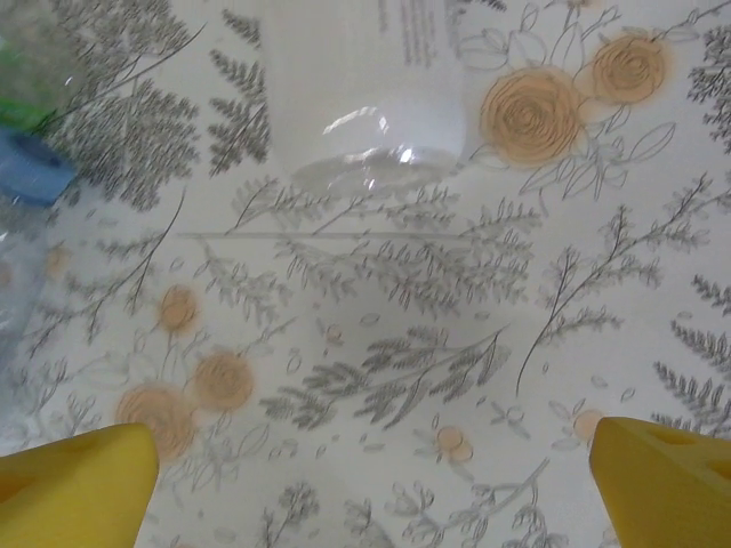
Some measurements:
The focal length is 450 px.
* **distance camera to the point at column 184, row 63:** 19.7 centimeters
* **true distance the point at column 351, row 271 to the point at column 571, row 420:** 11.1 centimeters
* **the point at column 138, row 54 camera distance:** 19.9 centimeters
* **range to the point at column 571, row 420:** 18.4 centimeters
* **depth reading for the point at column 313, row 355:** 19.6 centimeters
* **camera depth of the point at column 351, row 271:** 19.2 centimeters
